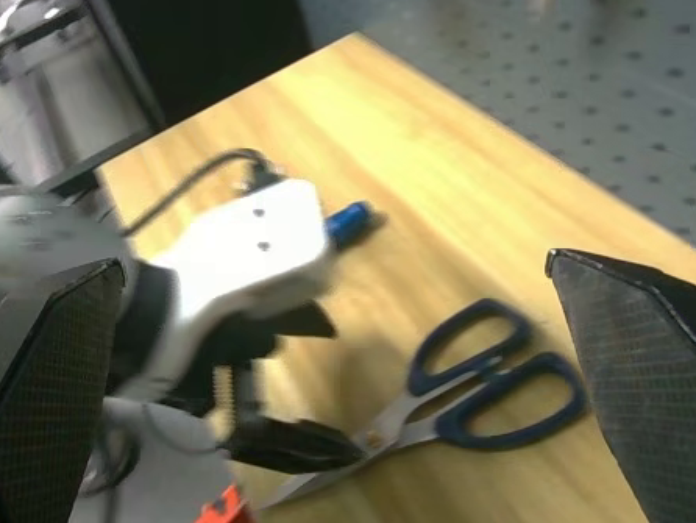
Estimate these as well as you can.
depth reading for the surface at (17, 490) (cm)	6
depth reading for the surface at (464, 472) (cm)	29
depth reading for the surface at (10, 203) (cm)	22
